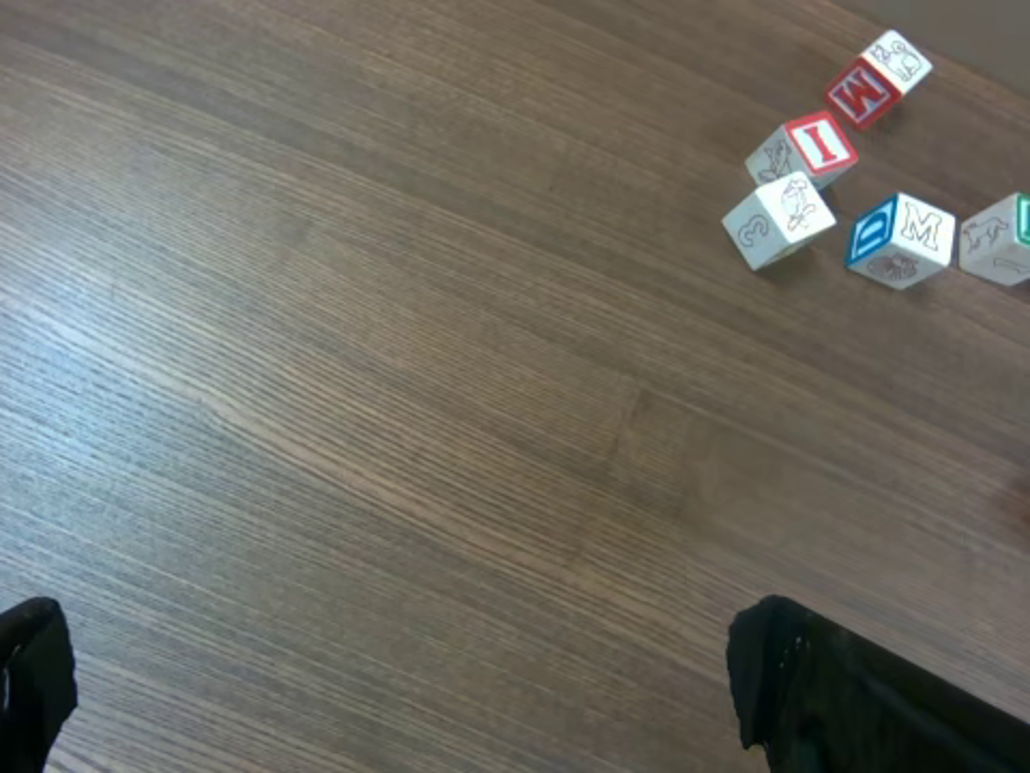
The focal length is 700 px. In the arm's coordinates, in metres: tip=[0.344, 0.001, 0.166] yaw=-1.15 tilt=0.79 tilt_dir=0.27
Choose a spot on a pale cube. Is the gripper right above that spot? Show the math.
Pale cube: pixel (782, 215)
Where the gripper would land: (338, 624)
Error right in the picture ≈ 0.190 m
Error up in the picture ≈ 0.177 m
Picture right, in the arm's axes = (cos(yaw), sin(yaw)) = (cos(-1.15), sin(-1.15)) = (0.408, -0.913)
Picture up, in the arm's axes = (-sin(yaw), cos(yaw)) = (0.913, 0.408)
Move = error right × picture right + error up × picture up = 0.190 × (0.408, -0.913) + 0.177 × (0.913, 0.408) = (0.239, -0.101) m
Target = tip + move = (0.344, 0.001) + (0.239, -0.101) = (0.583, -0.100) m
Length of the move = √(0.239² + (-0.101)²) = 0.259 m
Lined up (within 0.02 m)? 0.259 ≥ 0.02, so no
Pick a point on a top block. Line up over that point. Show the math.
Top block: pixel (891, 67)
Where the gripper would land: (338, 624)
Error right in the picture ≈ 0.265 m
Error up in the picture ≈ 0.269 m
Picture right, in the arm's axes = (cos(yaw), sin(yaw)) = (cos(-1.15), sin(-1.15)) = (0.408, -0.913)
Picture up, in the arm's axes = (-sin(yaw), cos(yaw)) = (0.913, 0.408)
Move = error right × picture right + error up × picture up = 0.265 × (0.408, -0.913) + 0.269 × (0.913, 0.408) = (0.354, -0.132) m
Target = tip + move = (0.344, 0.001) + (0.354, -0.132) = (0.698, -0.131) m
Length of the move = √(0.354² + (-0.132)²) = 0.378 m
Lined up already (within 0.02 m)? 0.378 ≥ 0.02, so no
